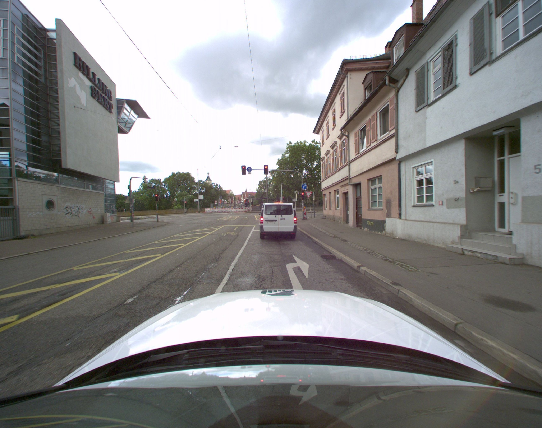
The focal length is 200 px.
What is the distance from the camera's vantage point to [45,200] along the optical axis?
576 inches

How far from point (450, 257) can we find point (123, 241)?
13.7m

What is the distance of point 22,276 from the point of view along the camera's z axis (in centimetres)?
517

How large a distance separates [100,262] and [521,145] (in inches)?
461

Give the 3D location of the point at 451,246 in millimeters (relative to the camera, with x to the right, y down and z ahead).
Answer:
(5339, 1008, 6113)

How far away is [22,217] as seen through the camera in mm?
12839

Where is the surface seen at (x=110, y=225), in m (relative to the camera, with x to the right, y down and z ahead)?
(-16.24, 1.28, 20.07)

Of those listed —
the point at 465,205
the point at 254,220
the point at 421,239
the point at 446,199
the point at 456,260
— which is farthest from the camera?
the point at 254,220

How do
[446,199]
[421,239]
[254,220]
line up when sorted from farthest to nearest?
[254,220]
[421,239]
[446,199]

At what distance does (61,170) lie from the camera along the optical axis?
16.2 meters

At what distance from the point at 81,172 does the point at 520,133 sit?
25.0 metres

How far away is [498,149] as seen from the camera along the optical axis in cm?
622

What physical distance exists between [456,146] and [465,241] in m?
2.95

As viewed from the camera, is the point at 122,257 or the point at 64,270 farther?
the point at 122,257

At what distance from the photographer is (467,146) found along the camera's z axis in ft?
20.1

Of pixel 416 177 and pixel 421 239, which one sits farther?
pixel 416 177

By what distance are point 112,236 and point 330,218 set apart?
18313 mm

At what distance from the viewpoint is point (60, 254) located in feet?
26.2

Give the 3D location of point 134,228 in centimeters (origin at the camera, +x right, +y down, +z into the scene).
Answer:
(-1228, 140, 1774)

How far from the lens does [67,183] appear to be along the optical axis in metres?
16.7

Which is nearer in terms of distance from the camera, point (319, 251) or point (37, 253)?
point (319, 251)

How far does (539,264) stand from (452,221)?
2.47m

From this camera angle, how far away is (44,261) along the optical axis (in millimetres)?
6957
